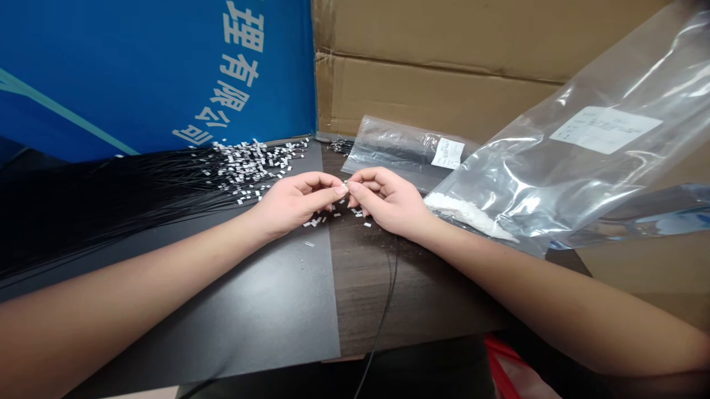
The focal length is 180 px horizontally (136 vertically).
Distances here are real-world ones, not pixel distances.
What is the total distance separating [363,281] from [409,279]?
62 mm

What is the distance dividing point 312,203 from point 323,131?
258 mm

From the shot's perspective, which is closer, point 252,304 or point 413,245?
point 252,304

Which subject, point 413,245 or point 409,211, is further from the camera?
point 413,245

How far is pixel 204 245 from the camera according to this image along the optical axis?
173mm

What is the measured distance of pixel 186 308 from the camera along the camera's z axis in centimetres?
19.1

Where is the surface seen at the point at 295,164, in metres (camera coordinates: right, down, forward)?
(-0.117, -0.090, 0.346)

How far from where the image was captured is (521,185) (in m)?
0.275

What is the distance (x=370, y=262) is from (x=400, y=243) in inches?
2.27

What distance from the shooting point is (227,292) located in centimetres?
20.0

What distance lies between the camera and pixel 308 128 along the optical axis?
380mm

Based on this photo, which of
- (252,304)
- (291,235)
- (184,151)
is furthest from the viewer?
(184,151)

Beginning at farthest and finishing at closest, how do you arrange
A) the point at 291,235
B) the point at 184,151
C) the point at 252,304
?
the point at 184,151 > the point at 291,235 > the point at 252,304

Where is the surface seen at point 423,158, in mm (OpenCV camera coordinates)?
(128, -103, 343)

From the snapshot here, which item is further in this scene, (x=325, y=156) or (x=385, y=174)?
(x=325, y=156)

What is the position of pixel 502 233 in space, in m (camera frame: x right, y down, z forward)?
(0.225, 0.068, 0.282)

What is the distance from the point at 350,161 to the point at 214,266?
0.288 m

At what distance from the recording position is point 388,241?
26.3 cm

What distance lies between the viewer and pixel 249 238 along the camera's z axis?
0.616 feet

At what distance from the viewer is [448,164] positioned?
1.116 ft

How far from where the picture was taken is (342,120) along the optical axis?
1.130 ft

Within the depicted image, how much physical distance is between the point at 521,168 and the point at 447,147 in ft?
0.400

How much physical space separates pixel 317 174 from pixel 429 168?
23.0cm
